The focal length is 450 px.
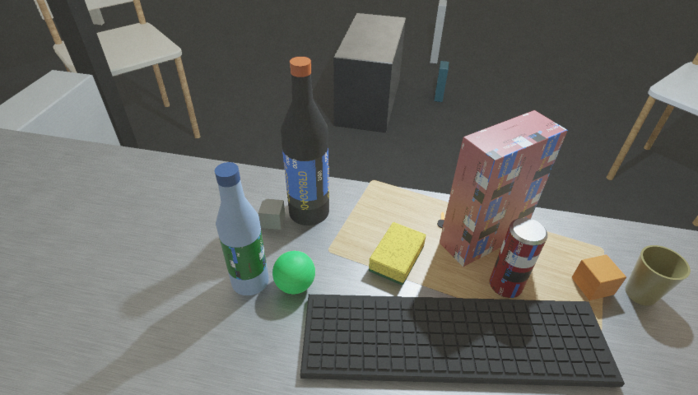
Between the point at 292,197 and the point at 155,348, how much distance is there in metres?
0.31

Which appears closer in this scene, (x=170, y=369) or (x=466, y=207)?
(x=170, y=369)

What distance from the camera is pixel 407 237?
2.496 ft

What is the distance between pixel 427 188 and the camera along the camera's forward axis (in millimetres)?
2034

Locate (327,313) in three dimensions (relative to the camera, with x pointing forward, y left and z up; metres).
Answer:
(0.666, 0.032, -0.172)

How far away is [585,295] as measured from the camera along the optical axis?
0.72m

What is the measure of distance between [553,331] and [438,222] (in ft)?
0.87

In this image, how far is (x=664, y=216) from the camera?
1927 millimetres

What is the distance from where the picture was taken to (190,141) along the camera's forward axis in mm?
2265

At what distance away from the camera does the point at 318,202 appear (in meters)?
0.79

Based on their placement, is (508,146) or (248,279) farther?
(248,279)

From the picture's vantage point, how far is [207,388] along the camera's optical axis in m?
0.60

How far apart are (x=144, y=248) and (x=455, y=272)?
53.2cm

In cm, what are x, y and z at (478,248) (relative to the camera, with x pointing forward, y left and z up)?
(74.3, -21.4, -8.4)

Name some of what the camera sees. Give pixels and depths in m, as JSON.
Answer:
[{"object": "cube", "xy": [598, 277], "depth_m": 0.687}, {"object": "cup", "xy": [651, 282], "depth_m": 0.669}, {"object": "box", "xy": [498, 183], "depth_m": 0.645}, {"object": "can", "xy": [518, 257], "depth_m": 0.645}]

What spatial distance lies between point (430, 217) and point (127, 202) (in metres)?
0.57

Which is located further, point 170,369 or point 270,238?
point 270,238

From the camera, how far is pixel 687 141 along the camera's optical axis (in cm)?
234.3
